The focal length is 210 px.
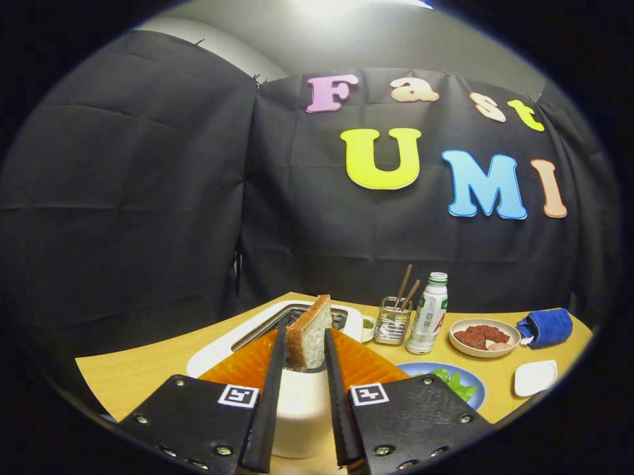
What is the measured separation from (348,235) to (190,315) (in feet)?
2.281

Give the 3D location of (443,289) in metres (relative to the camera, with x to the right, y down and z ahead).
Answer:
(0.248, 0.115, 0.349)

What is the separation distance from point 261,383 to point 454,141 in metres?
0.925

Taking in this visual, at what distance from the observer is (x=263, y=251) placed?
0.878 metres

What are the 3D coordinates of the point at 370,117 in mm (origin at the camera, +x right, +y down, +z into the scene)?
(229, -577, 731)

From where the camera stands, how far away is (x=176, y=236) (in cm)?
61.5

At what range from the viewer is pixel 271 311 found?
25.5cm

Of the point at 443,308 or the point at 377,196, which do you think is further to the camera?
the point at 377,196

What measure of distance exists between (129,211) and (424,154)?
3.355 ft

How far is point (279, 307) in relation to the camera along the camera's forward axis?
269 mm

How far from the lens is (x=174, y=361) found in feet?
0.921

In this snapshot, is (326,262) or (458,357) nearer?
(458,357)

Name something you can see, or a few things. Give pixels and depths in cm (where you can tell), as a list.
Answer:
- wooden table (142, 376)
- blue plate (477, 397)
- white bottle (428, 322): 34.5 cm
- white toaster (221, 349)
- rolled blue cloth (546, 327)
- small white dish (535, 377)

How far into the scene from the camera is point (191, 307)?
0.668 meters

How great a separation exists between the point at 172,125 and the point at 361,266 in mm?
910

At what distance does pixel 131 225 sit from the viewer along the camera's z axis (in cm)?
46.2

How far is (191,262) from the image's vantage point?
0.676 m

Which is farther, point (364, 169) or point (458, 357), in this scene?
point (364, 169)
